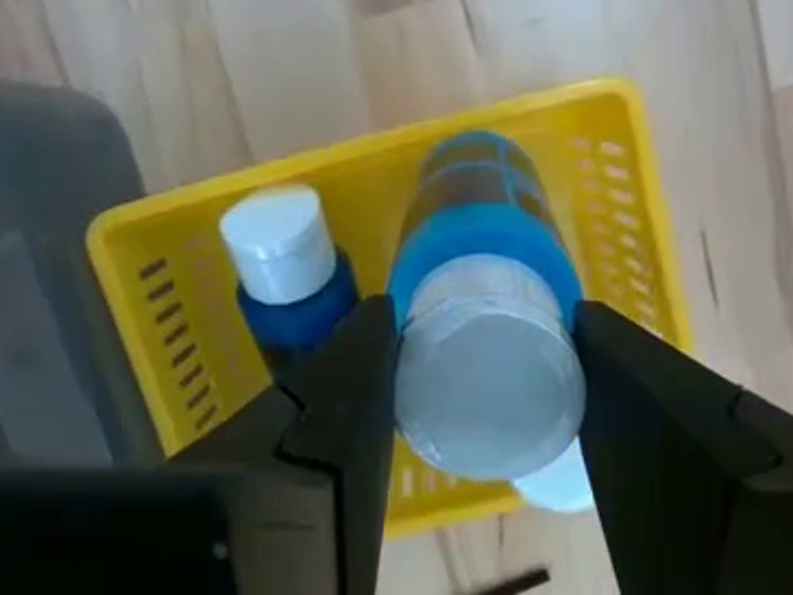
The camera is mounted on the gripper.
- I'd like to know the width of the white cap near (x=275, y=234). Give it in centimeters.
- 2.5cm wide.
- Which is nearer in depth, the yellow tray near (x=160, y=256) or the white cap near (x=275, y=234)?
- the white cap
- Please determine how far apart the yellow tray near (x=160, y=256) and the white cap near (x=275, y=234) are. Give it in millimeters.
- roughly 55mm
